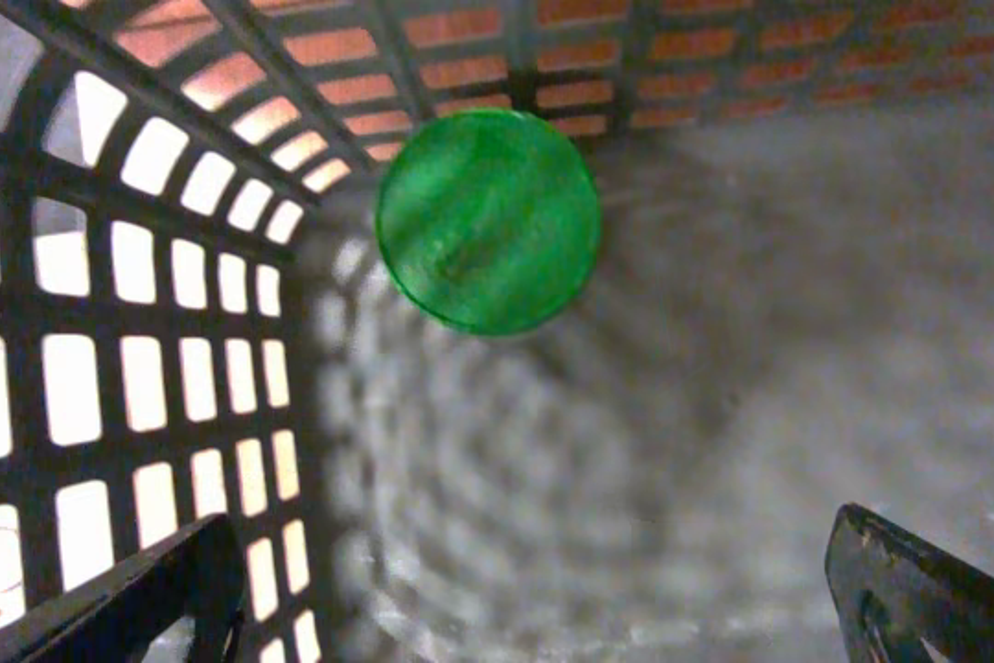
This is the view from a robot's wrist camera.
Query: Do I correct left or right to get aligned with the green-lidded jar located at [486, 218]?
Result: Going by the photo, left.
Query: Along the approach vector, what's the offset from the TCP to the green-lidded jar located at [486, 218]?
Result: The green-lidded jar located at [486, 218] is 3.7 in ahead.
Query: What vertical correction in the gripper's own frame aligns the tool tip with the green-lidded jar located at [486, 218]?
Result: In the gripper's own frame, the vertical correction needed to align with the green-lidded jar located at [486, 218] is 1.1 in up.
